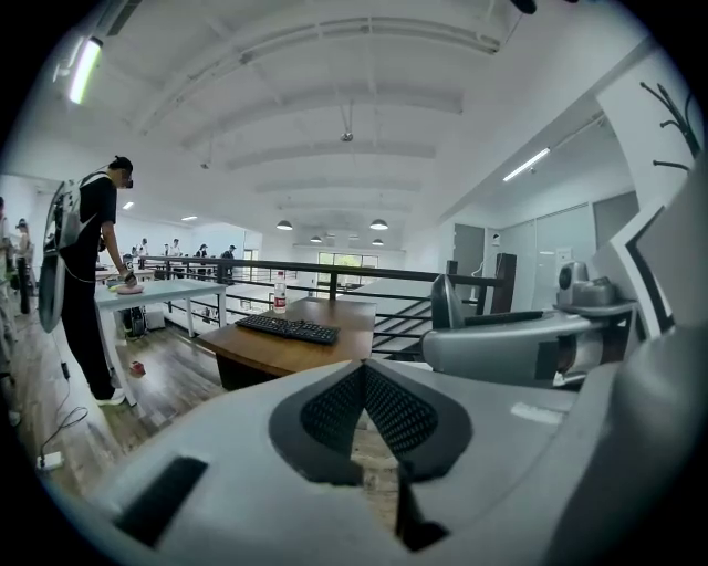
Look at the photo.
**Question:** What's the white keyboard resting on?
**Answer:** The keyboard is black; it's on a brown desk.

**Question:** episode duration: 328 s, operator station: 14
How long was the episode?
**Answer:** 328 s

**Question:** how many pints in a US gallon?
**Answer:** 8 pints

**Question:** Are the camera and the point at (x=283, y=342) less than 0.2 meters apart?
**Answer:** No

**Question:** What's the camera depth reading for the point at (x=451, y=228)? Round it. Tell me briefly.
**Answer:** Maybe 3.6 meters.

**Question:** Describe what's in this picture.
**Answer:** A fisheye view of a bright upper-floor workspace with a gripper in front, a brown desk holding a keyboard and a bottle, a black railing, and a person in black standing at a table on the left.

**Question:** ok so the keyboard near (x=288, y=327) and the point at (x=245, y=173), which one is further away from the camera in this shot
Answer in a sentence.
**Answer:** The point at (x=245, y=173) is farther.

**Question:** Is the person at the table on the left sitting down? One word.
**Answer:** No

